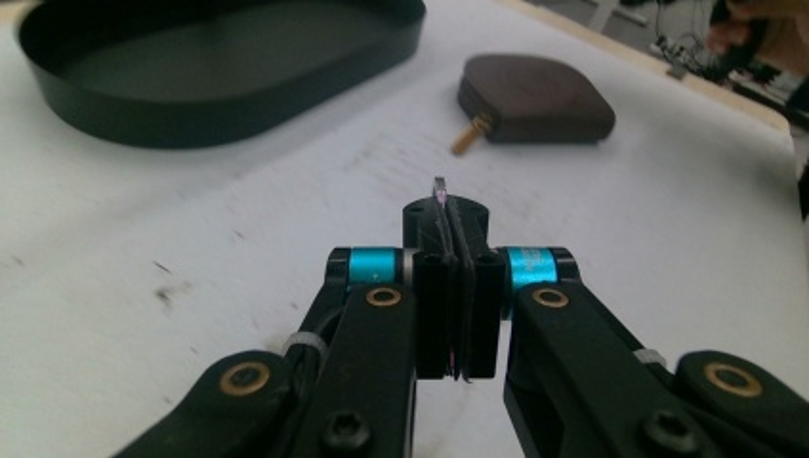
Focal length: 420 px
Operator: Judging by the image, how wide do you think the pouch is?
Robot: I'd estimate 11.1 centimeters.
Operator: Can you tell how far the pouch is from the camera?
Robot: Somewhere near 28.6 centimeters.
